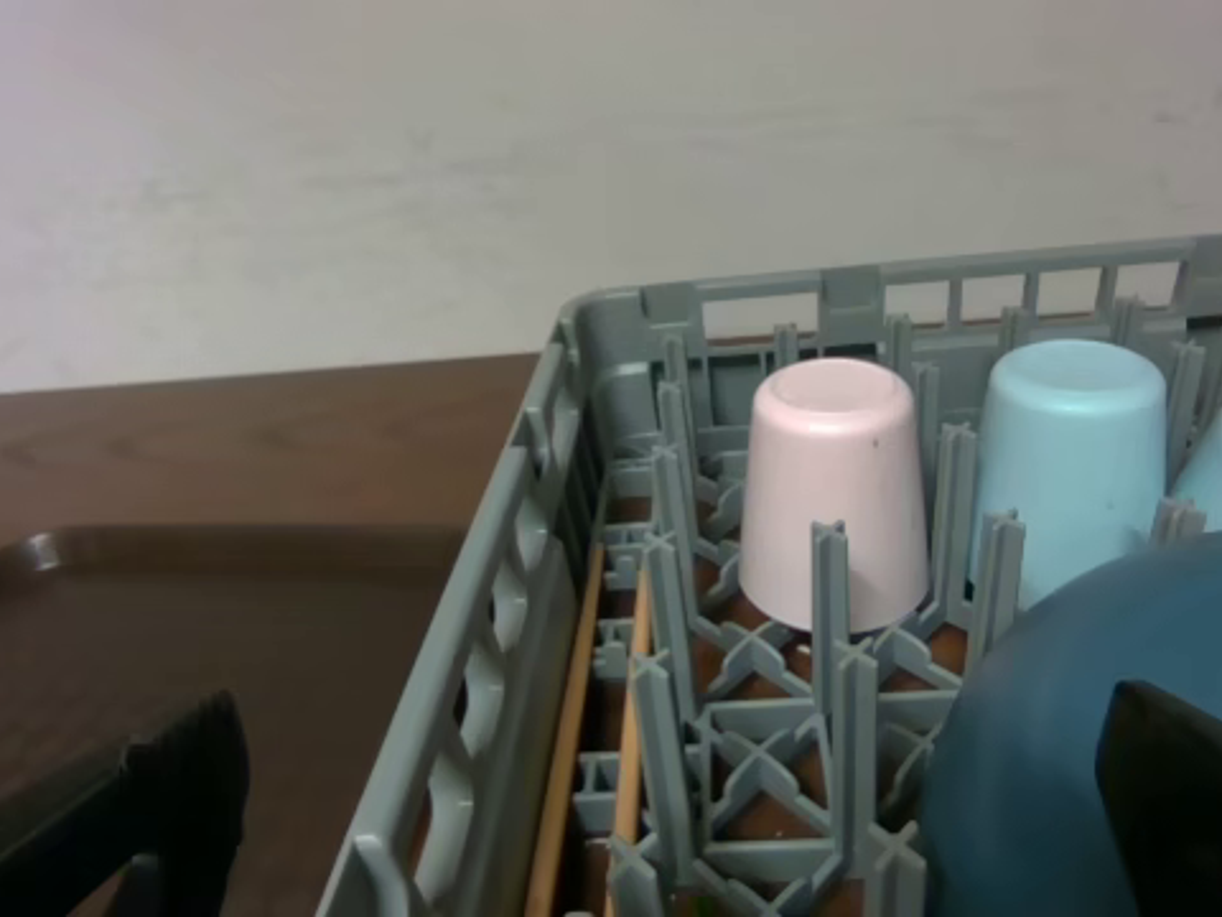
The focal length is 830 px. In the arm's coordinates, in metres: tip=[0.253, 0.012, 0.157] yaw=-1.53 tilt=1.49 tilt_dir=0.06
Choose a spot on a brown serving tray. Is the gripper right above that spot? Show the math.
Brown serving tray: pixel (95, 625)
Where the gripper would land: below the picture
Gap right in the picture ≈ -0.309 m
Gap up in the picture ≈ 0.238 m
Picture right, in the arm's axes = (cos(yaw), sin(yaw)) = (cos(-1.53), sin(-1.53)) = (0.041, -0.999)
Picture up, in the arm's axes = (-sin(yaw), cos(yaw)) = (0.999, 0.041)
Move = gap right · picture right + gap up · picture up = -0.309 · (0.041, -0.999) + 0.238 · (0.999, 0.041) = (0.225, 0.318) m
Goal = tip + move = (0.253, 0.012) + (0.225, 0.318) = (0.478, 0.330) m
Length of the move = √(0.225² + 0.318²) = 0.390 m
Lined up (within 0.02 m)? 0.390 ≥ 0.02, so no
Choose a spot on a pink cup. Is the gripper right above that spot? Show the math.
Pink cup: pixel (831, 472)
Where the gripper would land: below the picture
Gap right in the picture ≈ 0.040 m
Gap up in the picture ≈ 0.177 m
Picture right, in the arm's axes = (cos(yaw), sin(yaw)) = (cos(-1.53), sin(-1.53)) = (0.041, -0.999)
Picture up, in the arm's axes = (-sin(yaw), cos(yaw)) = (0.999, 0.041)
Move = gap right · picture right + gap up · picture up = 0.040 · (0.041, -0.999) + 0.177 · (0.999, 0.041) = (0.178, -0.033) m
Goal = tip + move = (0.253, 0.012) + (0.178, -0.033) = (0.431, -0.021) m
Length of the move = √(0.178² + (-0.033)²) = 0.181 m
Lined up (within 0.02 m)? 0.181 ≥ 0.02, so no
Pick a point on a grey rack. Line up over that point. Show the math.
Grey rack: pixel (632, 419)
Where the gripper would land: below the picture
Gap right in the picture ≈ -0.047 m
Gap up in the picture ≈ 0.344 m
Picture right, in the arm's axes = (cos(yaw), sin(yaw)) = (cos(-1.53), sin(-1.53)) = (0.041, -0.999)
Picture up, in the arm's axes = (-sin(yaw), cos(yaw)) = (0.999, 0.041)
Move = gap right · picture right + gap up · picture up = -0.047 · (0.041, -0.999) + 0.344 · (0.999, 0.041) = (0.342, 0.061) m
Goal = tip + move = (0.253, 0.012) + (0.342, 0.061) = (0.595, 0.073) m
Length of the move = √(0.342² + 0.061²) = 0.347 m
Already lined up (within 0.02 m)? 0.347 ≥ 0.02, so no
